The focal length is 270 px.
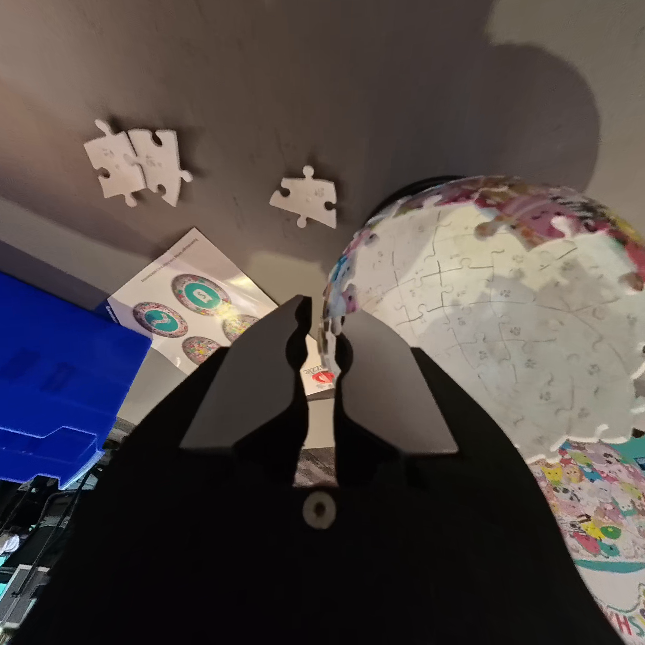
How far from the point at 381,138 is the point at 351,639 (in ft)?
0.542

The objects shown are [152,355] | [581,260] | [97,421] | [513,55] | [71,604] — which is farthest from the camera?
[152,355]

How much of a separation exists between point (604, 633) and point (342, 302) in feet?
0.298

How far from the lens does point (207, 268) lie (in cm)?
19.4

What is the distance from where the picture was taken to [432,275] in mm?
105

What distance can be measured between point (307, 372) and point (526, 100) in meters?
0.250

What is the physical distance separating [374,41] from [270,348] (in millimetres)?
128

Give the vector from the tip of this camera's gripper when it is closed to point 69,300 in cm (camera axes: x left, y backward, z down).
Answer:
(21.3, -8.6, -0.8)

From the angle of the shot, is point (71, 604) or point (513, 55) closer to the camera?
point (71, 604)

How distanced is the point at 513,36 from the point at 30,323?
0.327 m

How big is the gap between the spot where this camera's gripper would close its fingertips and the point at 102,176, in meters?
0.141

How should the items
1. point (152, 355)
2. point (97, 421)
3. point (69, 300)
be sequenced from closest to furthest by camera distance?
point (97, 421)
point (69, 300)
point (152, 355)

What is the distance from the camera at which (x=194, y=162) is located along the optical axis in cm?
14.4

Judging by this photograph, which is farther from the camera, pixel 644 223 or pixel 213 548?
pixel 644 223

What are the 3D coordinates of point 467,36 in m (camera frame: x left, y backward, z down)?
(-0.057, -0.106, -0.111)

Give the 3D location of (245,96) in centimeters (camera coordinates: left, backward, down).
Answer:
(3.5, -12.3, -10.3)

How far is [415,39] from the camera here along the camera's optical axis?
0.351 ft

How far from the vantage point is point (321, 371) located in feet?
0.935

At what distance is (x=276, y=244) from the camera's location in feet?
0.585

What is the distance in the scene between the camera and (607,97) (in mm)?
116

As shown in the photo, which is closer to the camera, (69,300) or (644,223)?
(644,223)

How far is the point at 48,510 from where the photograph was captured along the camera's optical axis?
8.285ft

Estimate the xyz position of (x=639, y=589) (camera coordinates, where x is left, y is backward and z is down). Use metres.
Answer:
(-0.243, -0.207, 0.205)

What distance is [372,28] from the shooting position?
0.346 feet

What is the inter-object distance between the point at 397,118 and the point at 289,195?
0.210 ft

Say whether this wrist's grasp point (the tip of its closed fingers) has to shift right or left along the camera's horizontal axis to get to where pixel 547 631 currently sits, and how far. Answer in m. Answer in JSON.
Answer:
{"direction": "right", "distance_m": 0.031}

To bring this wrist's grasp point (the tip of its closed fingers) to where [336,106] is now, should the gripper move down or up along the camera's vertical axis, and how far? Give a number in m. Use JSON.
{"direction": "up", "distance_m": 0.089}
